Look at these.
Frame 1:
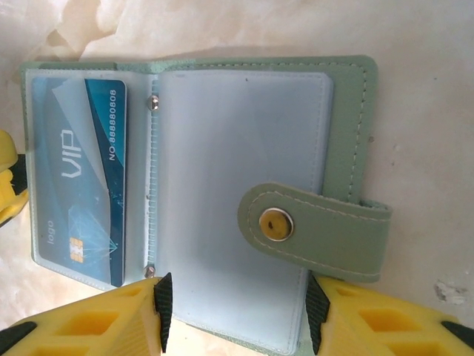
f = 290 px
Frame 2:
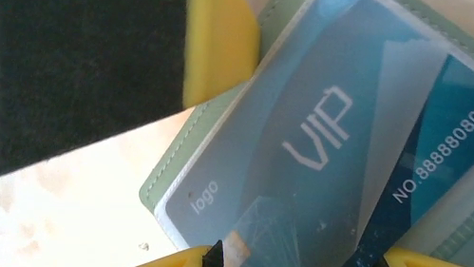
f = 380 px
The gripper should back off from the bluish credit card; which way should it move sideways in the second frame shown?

Left.

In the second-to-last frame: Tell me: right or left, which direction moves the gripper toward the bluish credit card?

Left.

